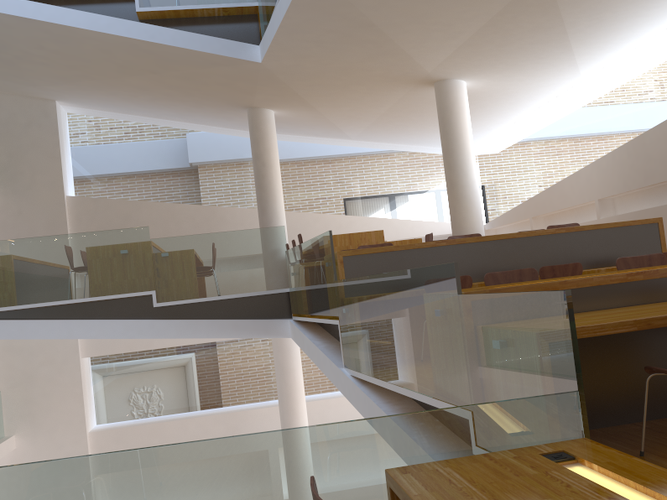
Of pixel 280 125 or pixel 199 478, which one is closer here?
pixel 199 478

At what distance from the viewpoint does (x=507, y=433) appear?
2.72 m

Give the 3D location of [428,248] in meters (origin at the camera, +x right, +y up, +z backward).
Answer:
(0.86, 0.01, -6.74)

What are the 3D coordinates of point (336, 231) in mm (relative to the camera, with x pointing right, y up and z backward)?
(48, 349, -13745)

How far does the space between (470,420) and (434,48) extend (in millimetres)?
6508

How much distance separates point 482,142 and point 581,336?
36.1 feet

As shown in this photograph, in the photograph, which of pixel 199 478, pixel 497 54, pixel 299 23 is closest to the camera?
pixel 199 478

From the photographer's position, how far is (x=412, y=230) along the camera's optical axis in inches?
549

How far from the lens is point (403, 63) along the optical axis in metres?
9.10

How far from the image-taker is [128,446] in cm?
1300

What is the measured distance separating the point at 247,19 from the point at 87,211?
535 centimetres

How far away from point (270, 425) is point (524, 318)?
10801mm

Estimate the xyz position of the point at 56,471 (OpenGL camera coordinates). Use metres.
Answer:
(-0.96, -0.77, -2.61)

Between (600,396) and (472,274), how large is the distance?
9.78ft

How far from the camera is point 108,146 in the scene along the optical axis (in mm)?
13524

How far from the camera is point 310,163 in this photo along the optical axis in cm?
1401

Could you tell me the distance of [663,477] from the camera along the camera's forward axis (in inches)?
83.6

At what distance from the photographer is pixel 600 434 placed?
3.71m

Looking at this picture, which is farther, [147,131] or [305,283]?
[147,131]

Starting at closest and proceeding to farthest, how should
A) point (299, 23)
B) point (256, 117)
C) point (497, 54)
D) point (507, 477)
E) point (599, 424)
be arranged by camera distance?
point (507, 477) → point (599, 424) → point (299, 23) → point (497, 54) → point (256, 117)

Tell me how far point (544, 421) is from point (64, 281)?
23.5 feet

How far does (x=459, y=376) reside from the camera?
3.92m

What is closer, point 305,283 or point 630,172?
point 305,283
